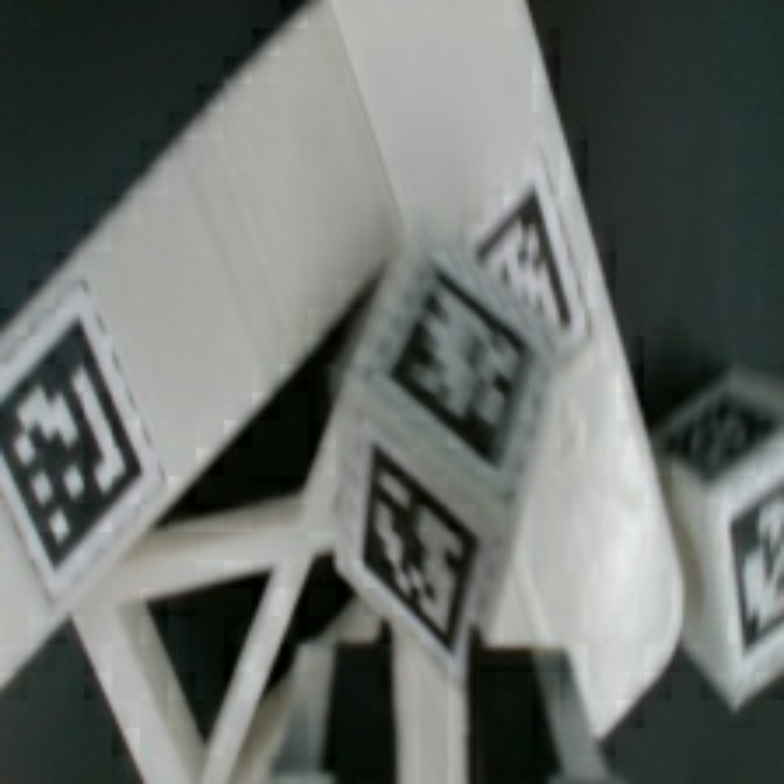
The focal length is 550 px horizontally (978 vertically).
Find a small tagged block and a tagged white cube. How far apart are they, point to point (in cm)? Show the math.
Small tagged block: at (439, 411), depth ≈ 9.5 cm
Tagged white cube: at (719, 456), depth ≈ 13.3 cm
Gap across the image ≈ 7.0 cm
Depth gap = 13.3 - 9.5 = 3.8 cm
Straight-line distance = sqrt(gap across the image^2 + depth gap^2) = sqrt(7.0^2 + 3.8^2) = 8.0 cm
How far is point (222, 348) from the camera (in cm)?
10.7
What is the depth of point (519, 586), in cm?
13.0
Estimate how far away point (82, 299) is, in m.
0.103
